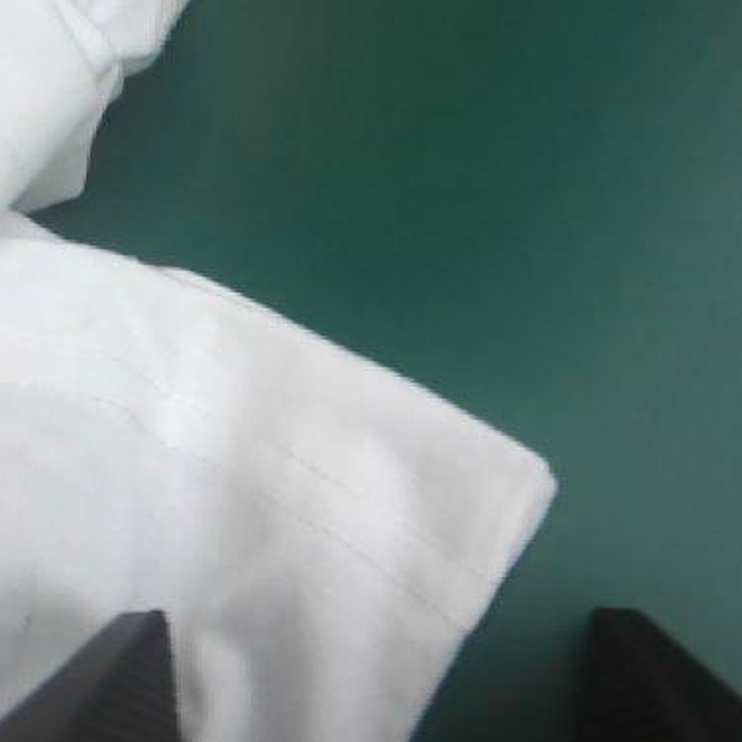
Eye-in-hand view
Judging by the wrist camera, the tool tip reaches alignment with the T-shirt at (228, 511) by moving up.
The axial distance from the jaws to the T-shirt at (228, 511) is 1.5 centimeters.
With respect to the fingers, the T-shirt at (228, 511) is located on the left.
